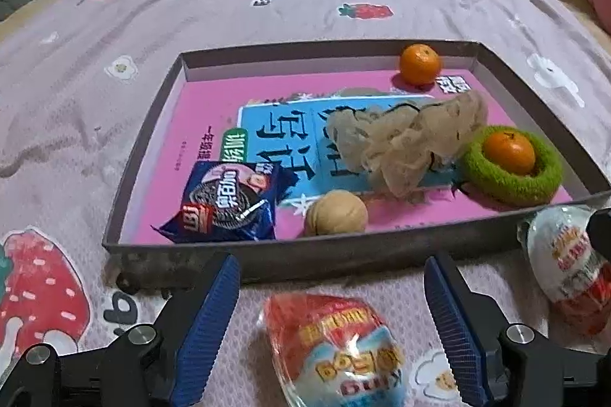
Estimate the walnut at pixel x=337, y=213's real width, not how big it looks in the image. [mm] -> 32 millimetres
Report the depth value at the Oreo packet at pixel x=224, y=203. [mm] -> 189 millimetres
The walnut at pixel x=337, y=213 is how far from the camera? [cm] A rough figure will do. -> 19 centimetres
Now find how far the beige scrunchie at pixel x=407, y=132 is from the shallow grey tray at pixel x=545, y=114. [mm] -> 145 millimetres
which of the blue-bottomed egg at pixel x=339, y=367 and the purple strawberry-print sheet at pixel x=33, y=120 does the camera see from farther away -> the purple strawberry-print sheet
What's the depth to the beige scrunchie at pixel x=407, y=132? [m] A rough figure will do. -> 0.21 metres
